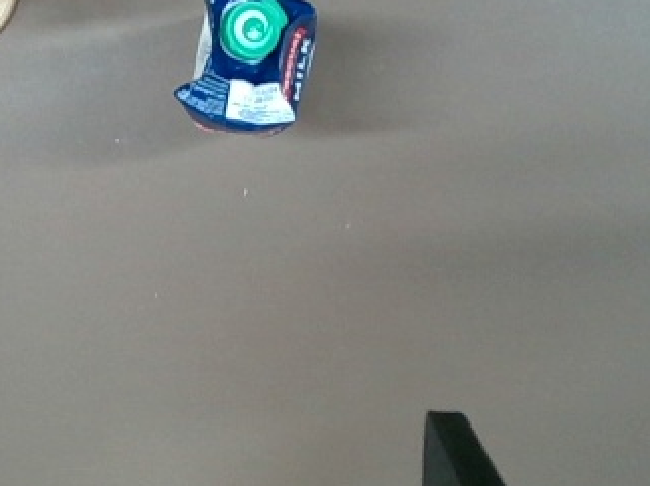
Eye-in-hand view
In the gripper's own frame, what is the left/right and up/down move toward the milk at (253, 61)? right 0.6 inches, up 3.7 inches
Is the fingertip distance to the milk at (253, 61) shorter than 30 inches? yes
